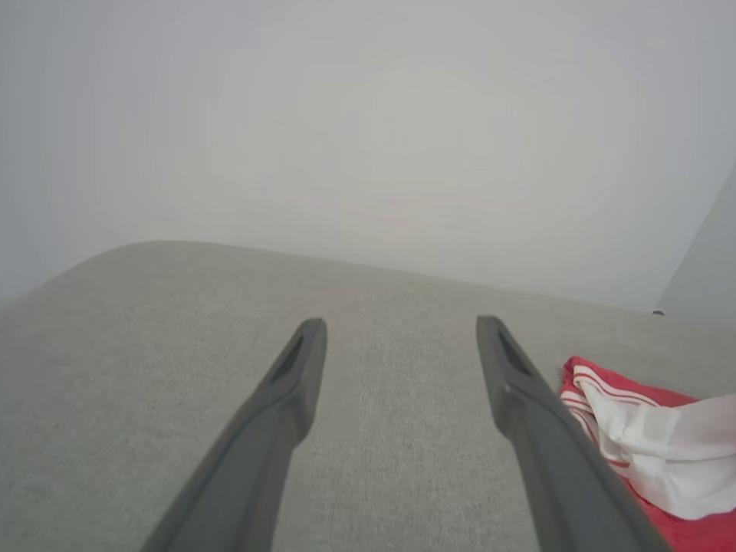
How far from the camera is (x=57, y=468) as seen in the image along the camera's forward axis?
8.92 inches

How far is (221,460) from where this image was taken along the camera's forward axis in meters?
0.065

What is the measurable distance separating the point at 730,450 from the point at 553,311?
0.217 metres

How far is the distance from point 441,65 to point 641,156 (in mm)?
370

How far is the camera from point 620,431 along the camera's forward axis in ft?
0.781

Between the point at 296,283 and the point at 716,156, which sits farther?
the point at 716,156

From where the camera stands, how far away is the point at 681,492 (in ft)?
0.691

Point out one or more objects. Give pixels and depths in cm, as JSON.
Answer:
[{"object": "garment", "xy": [691, 444], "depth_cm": 23.0}]

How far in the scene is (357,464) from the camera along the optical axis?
0.239 m

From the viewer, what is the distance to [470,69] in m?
0.553

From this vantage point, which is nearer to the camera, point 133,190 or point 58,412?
point 58,412

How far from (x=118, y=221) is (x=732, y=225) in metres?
1.146

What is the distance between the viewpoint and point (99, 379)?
287 mm

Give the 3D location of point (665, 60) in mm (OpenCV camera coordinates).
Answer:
(448, -328, 505)

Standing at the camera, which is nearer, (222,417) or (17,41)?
(222,417)

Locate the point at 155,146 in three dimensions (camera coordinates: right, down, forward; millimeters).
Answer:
(-368, -226, 678)

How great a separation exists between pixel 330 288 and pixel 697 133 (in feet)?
2.120

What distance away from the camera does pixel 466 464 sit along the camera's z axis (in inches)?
9.50
